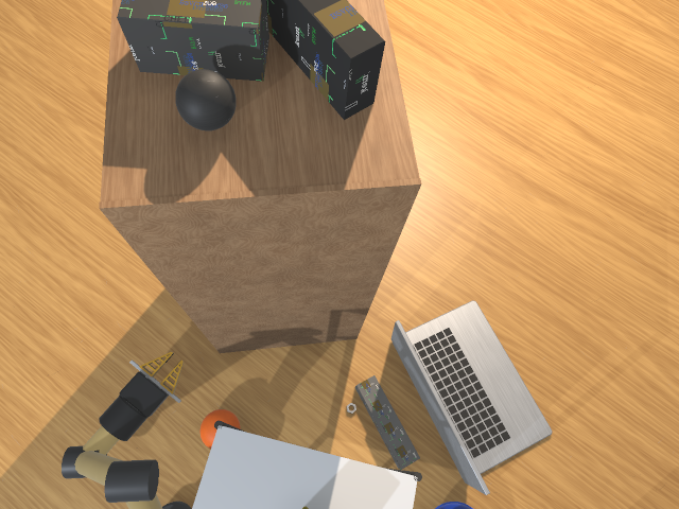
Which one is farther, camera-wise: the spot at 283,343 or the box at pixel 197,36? The spot at 283,343.
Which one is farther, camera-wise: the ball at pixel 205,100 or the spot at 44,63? The spot at 44,63.
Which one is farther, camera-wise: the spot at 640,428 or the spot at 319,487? The spot at 640,428.
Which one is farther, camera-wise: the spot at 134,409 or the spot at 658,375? The spot at 658,375.
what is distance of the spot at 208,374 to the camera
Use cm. 109.8 cm.
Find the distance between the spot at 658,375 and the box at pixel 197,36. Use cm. 119.8 cm.
